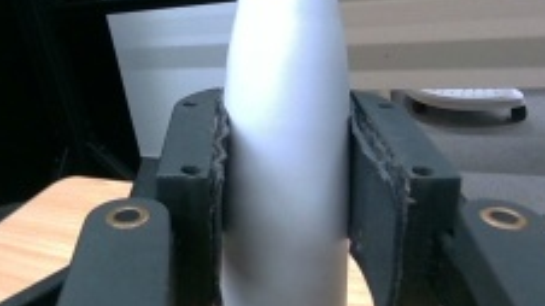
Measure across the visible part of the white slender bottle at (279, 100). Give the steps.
True span ≈ 2.3 cm
Opposite edges: (225, 100), (348, 102)
Span in the image = √((348 - 225)² + (102 - 100)²) = 123 px
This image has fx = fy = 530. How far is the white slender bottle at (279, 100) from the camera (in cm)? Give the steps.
Depth = focal length · true span / span in the image = 530 · 2.3 / 123 = 9.9 cm
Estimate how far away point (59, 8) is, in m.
1.495
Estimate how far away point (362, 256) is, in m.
0.090
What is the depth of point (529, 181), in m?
1.413
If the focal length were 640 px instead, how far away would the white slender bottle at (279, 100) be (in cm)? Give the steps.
Depth = focal length · true span / span in the image = 640 · 2.3 / 123 = 12.0 cm
